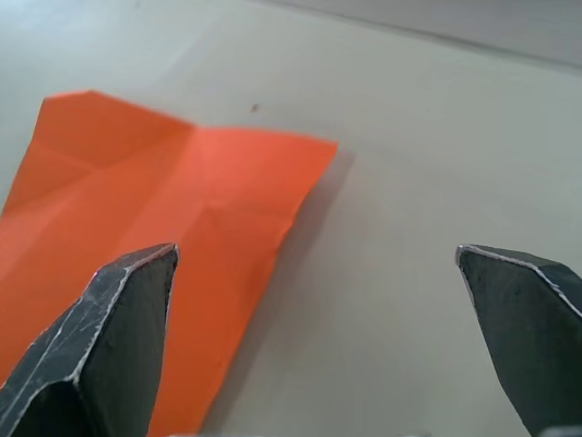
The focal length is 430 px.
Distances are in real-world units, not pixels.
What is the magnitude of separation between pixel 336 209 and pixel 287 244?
23 millimetres

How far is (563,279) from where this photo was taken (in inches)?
2.84

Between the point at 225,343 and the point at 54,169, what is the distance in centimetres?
12.3

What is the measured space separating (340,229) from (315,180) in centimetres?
2.3

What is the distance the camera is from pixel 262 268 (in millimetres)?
156

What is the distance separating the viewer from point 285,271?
0.511ft

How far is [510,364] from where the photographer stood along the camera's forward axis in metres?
0.083

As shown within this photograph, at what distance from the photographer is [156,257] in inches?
3.50

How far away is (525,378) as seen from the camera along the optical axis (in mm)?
77

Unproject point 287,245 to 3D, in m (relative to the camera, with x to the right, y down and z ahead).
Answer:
(-0.001, 0.010, 0.161)

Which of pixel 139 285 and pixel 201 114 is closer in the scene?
pixel 139 285

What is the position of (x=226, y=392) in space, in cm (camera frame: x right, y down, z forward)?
(-2.1, 5.5, 13.7)

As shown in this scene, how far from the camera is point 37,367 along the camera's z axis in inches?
2.28

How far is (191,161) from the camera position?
0.189 metres

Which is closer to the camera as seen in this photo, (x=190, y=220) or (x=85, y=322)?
(x=85, y=322)

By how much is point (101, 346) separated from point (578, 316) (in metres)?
0.071

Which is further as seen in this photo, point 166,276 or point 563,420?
point 166,276
